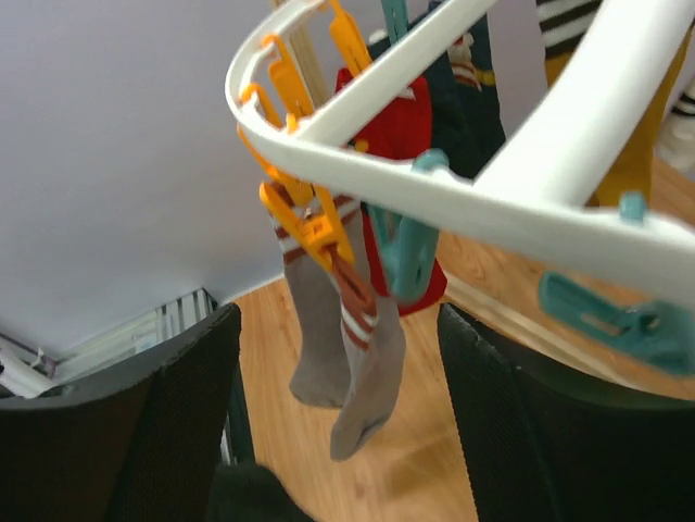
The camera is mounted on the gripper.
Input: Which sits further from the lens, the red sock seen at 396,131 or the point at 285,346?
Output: The point at 285,346.
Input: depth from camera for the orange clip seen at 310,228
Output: 19.1 centimetres.
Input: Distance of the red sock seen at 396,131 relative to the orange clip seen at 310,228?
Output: 16.4 centimetres.
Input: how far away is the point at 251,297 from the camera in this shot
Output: 69.6 centimetres.
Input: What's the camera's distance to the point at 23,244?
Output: 56.4 centimetres.
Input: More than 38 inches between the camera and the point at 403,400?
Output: No.
